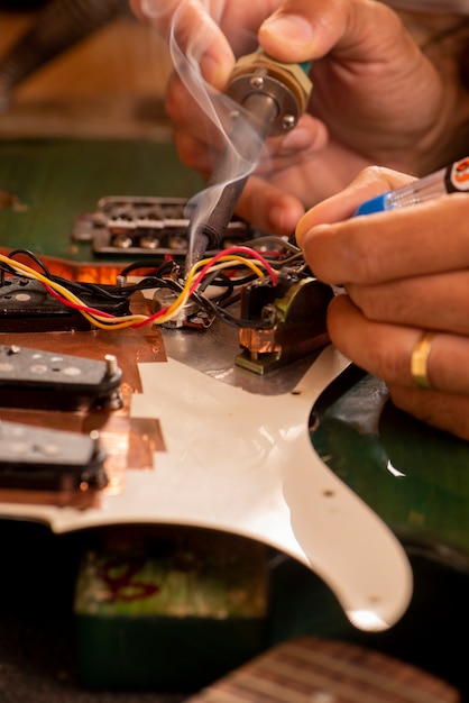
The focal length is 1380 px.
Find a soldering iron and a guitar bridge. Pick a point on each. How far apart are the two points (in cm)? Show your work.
Soldering iron: at (266, 119), depth ≈ 58.1 cm
Guitar bridge: at (146, 226), depth ≈ 63.0 cm
Difference in the image plane ≈ 6.7 cm
Depth difference = 63.0 - 58.1 = 4.9 cm
Straight-line distance = sqrt(difference in the image plane^2 + depth difference^2) = sqrt(6.7^2 + 4.9^2) = 8.3 cm
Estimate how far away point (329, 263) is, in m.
0.464
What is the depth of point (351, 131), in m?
0.719
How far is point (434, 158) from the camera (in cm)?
73.0
